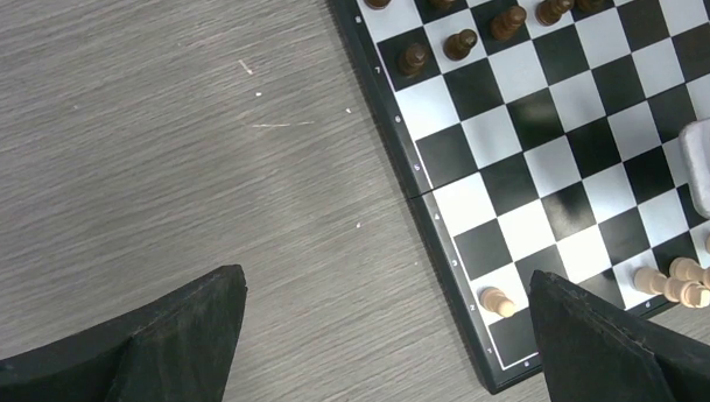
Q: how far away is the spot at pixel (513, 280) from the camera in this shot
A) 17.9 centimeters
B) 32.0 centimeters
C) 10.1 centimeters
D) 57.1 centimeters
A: B
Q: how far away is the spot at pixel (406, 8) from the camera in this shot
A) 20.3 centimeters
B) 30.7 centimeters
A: B
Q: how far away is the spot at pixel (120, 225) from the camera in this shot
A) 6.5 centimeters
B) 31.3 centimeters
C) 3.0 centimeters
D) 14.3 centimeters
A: B
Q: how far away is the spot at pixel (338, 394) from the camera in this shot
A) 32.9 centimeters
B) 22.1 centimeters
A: A
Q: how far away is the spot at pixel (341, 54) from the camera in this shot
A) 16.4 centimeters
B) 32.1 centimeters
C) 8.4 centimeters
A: B
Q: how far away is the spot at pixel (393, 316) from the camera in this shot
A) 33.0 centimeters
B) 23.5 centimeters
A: A
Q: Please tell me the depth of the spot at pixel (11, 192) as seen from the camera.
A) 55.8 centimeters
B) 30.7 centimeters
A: B
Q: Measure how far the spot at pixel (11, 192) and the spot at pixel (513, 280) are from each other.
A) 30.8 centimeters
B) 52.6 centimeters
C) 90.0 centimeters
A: A
